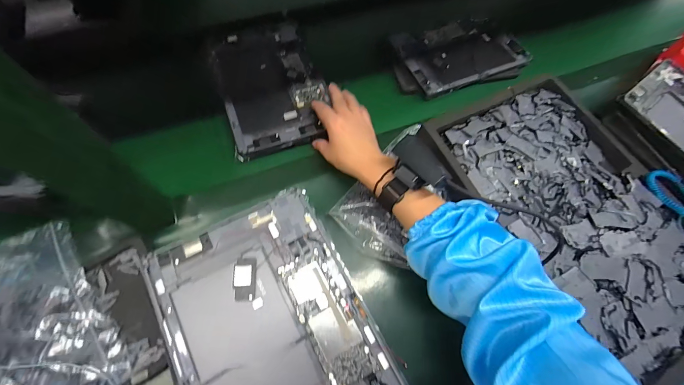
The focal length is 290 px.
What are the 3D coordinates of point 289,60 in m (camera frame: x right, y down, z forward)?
(-0.093, -0.234, 0.511)

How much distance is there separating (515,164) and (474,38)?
0.312 metres

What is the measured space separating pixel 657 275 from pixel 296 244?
464 millimetres

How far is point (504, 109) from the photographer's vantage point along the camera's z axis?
0.467m

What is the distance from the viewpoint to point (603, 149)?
1.555ft

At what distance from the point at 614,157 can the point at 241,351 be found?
0.598 m

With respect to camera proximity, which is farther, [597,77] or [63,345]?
[597,77]

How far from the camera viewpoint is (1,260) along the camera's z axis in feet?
1.108

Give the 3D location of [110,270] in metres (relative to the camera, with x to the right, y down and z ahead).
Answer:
(-0.281, 0.095, 0.351)

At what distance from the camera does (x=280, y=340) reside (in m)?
0.267

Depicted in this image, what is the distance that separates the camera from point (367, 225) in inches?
16.17

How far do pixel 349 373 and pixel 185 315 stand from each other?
158mm

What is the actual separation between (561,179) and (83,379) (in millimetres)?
628

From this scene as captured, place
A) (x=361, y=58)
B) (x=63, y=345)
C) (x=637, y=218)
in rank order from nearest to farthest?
1. (x=63, y=345)
2. (x=637, y=218)
3. (x=361, y=58)

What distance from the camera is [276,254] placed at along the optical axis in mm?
292

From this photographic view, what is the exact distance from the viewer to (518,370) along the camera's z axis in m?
0.234

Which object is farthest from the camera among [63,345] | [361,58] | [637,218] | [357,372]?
[361,58]

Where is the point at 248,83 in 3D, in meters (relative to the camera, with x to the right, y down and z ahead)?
(-0.157, -0.183, 0.484)

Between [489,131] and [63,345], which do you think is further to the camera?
[489,131]

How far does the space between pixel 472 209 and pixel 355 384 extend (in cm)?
20.5

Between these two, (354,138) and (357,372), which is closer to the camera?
(357,372)

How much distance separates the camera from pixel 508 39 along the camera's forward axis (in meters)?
0.589

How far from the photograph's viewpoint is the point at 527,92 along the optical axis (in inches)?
19.26
